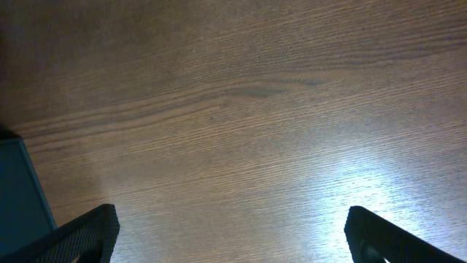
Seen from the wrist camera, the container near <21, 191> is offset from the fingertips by 22.7 cm to the left.
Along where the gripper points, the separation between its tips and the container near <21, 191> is 12.9 cm.
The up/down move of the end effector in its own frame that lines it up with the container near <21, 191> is 9.3 cm down.
